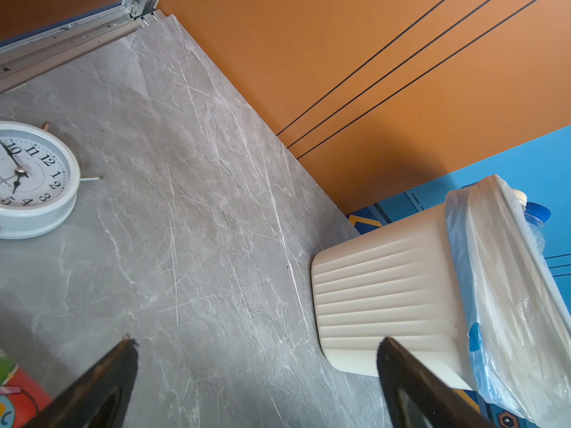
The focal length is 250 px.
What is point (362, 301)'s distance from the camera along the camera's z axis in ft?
1.289

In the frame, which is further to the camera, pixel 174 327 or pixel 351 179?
pixel 351 179

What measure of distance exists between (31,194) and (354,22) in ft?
1.545

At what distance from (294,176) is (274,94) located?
0.163m

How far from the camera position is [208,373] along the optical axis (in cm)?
28.6

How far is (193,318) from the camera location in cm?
29.3

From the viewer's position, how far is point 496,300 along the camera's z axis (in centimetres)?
28.1

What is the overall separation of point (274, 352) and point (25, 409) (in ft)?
0.906

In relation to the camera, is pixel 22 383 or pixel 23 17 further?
pixel 23 17

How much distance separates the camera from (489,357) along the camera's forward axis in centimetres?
27.8

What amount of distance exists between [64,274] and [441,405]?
28.6 centimetres

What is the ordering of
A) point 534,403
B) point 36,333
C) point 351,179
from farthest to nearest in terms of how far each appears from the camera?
point 351,179 > point 534,403 > point 36,333

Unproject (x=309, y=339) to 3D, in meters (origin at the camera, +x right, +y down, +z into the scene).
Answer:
(0.037, 0.196, 0.428)

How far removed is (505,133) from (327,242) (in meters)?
0.355

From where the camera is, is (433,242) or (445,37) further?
(445,37)

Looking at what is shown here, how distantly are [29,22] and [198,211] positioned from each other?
11.75 inches

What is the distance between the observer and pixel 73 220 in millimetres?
232

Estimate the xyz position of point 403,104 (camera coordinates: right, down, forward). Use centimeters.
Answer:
(21.1, -18.5, 47.7)

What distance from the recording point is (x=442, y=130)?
1.626 feet

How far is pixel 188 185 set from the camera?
1.133 ft

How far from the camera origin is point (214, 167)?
392 millimetres

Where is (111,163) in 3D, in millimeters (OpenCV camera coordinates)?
(-207, -56, 275)

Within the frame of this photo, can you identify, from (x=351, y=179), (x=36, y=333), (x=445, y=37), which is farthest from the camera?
(x=351, y=179)
